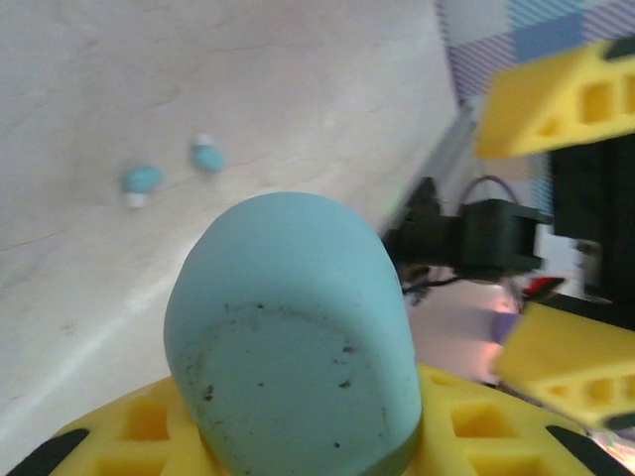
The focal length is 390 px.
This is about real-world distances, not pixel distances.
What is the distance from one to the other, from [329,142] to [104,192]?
218 mm

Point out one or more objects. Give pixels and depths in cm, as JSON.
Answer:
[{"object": "case", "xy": [298, 337], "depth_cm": 5.6}]

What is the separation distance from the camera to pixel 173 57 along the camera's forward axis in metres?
0.252

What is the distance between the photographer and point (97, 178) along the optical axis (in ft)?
0.728

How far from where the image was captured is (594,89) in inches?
4.21

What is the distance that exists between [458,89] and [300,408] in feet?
2.320

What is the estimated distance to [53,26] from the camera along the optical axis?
0.202m

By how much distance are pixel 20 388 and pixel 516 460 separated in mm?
235

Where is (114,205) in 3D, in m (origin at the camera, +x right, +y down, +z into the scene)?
(-0.117, -0.020, 0.230)

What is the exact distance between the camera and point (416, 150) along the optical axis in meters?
0.517

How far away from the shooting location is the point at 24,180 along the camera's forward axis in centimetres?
19.6

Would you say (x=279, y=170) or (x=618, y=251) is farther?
(x=279, y=170)

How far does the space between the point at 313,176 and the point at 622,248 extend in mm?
248

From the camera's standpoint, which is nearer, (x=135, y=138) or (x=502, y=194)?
(x=135, y=138)

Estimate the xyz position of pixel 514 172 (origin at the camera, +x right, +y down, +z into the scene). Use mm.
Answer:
(365, -122, 699)

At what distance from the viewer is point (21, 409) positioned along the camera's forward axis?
0.657ft

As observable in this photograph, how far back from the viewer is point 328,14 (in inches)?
14.51

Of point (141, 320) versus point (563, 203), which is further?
point (141, 320)
